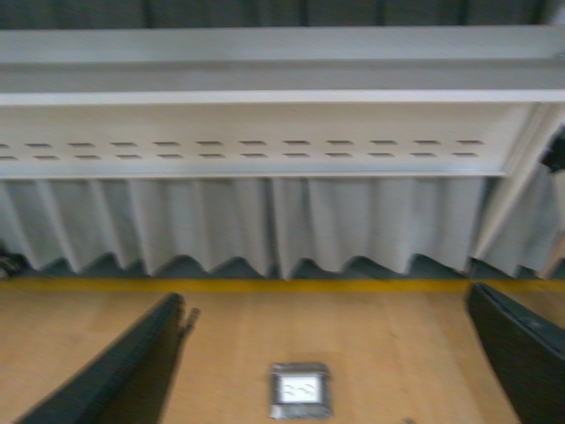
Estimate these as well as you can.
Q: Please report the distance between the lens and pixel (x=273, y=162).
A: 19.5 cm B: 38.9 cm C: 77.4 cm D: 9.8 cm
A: C
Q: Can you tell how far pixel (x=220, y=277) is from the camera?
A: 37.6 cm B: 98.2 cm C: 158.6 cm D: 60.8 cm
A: B
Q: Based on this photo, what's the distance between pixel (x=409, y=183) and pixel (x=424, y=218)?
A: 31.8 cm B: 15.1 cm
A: B
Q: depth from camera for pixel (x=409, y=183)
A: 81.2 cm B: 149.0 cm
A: A
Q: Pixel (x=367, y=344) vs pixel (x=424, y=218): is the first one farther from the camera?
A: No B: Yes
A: A
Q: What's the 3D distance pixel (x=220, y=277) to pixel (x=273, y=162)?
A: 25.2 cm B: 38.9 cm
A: B
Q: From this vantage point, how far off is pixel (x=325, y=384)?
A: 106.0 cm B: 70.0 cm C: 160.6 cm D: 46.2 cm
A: B
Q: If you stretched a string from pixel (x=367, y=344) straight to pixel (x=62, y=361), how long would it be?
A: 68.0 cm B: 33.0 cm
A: A
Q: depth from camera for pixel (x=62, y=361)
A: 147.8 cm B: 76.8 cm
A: B
